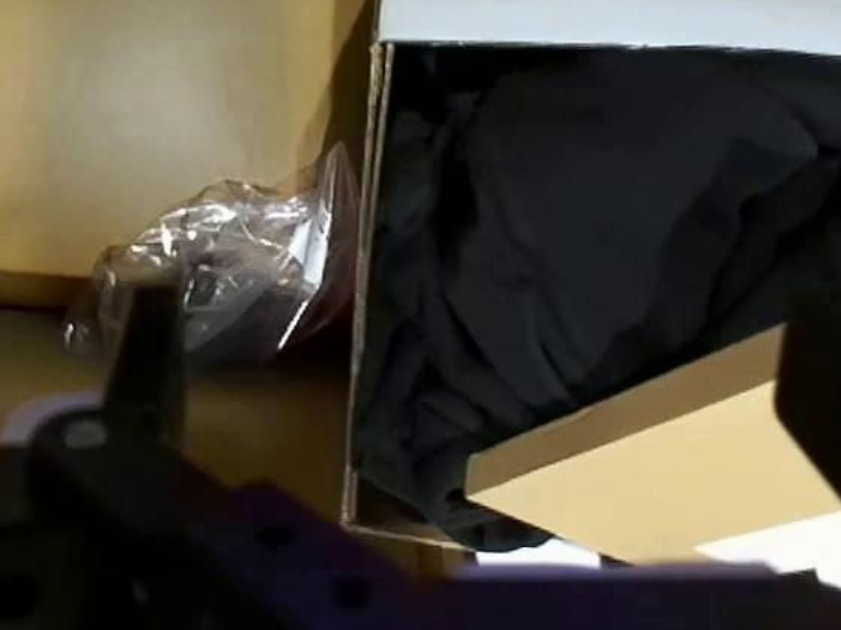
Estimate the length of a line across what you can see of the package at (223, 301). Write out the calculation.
Real size ≈ 13.0 cm
Opposite edges: (190, 198), (242, 361)
Apparent size = sqrt((242 - 190)^2 + (361 - 198)^2) = 171 px
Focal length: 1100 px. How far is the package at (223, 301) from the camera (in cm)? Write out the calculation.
Depth = focal length * real size / apparent size = 1100 * 13.0 / 171 = 83.6 cm
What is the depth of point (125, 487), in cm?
10.7
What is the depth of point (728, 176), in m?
0.515
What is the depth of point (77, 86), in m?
0.817
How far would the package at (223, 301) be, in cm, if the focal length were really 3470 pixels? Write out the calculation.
Depth = focal length * real size / apparent size = 3470 * 13.0 / 171 = 263.8 cm
